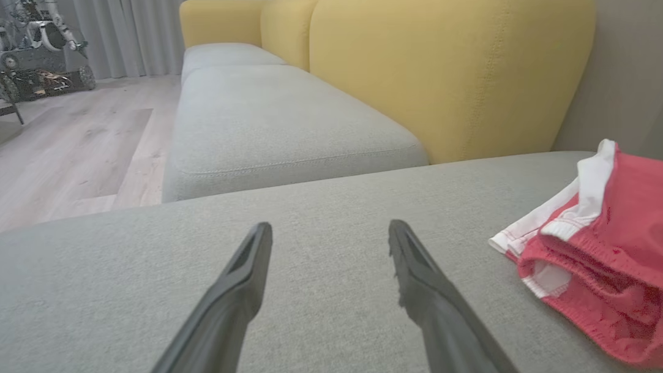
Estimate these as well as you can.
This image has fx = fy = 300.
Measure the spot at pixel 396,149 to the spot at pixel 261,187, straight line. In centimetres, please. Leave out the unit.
29.9
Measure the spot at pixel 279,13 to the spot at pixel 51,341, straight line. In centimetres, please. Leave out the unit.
205.7
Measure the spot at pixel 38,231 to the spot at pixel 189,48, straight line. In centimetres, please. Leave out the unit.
249.7
